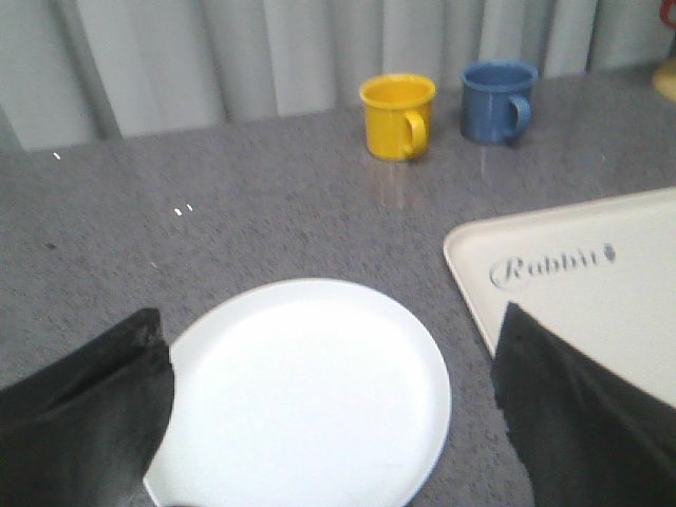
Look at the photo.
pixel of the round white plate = <307, 396>
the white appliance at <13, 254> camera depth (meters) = No white appliance visible
